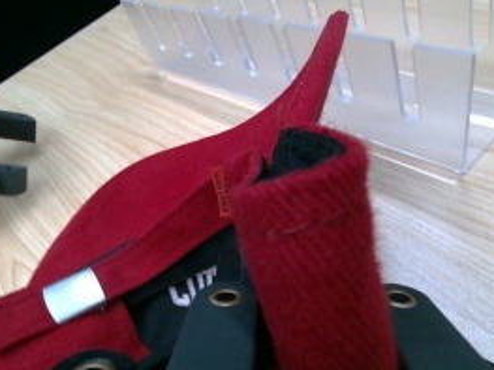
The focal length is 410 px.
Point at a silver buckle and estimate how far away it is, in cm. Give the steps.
Position in the image: (74, 295)
Edge pixels: (47, 308), (98, 283)
Size in the image = √((98 - 47)² + (308 - 283)²) = 57 px
Real size ≈ 2.6 cm
Depth = focal length × real size / size in the image = 410 × 2.6 / 57 = 18.7 cm
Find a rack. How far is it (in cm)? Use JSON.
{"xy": [382, 70], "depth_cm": 18.9}
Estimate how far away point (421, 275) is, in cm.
17.7
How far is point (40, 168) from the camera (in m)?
0.334
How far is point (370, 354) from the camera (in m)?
0.062
